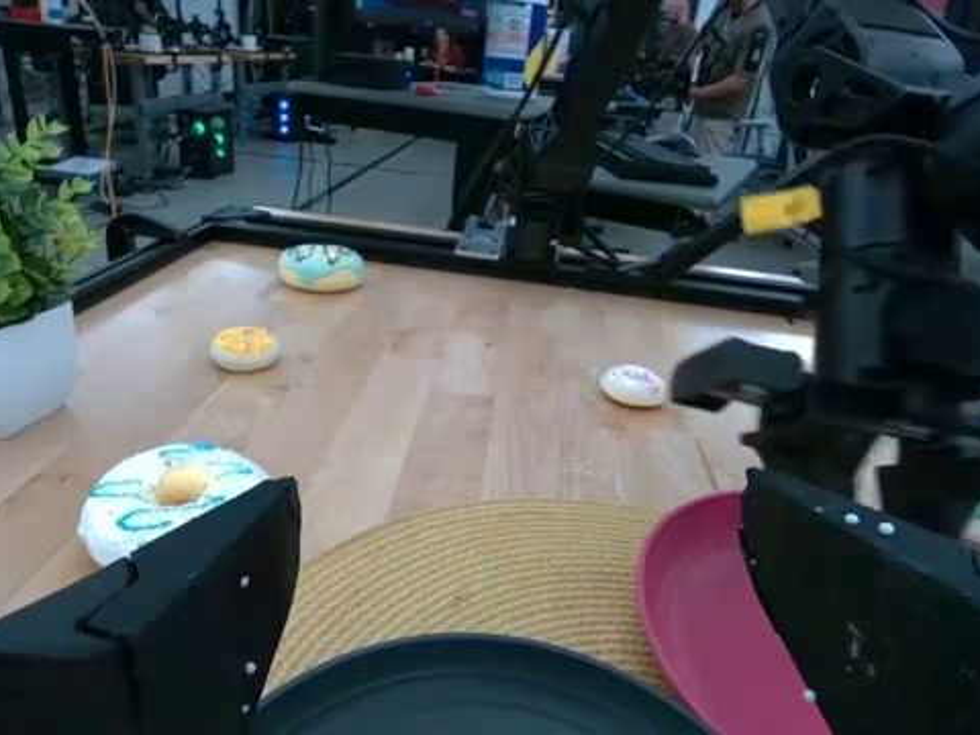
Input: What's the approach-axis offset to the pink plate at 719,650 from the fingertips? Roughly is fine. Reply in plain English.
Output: To be level with the pink plate at 719,650, the gripper must still advance 0.13 meters.
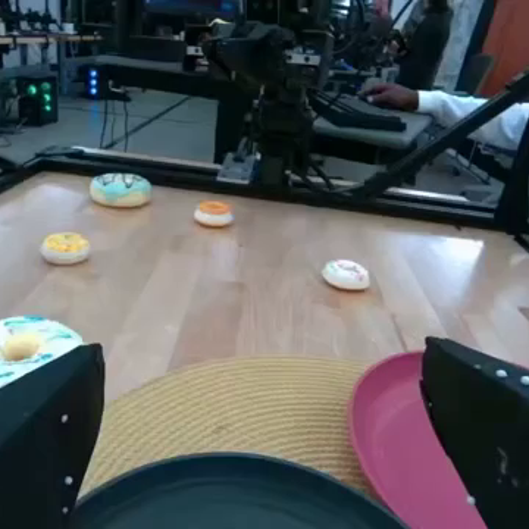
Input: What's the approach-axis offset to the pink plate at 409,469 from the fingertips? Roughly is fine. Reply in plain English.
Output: To be level with the pink plate at 409,469, the gripper must still advance 0.13 meters.
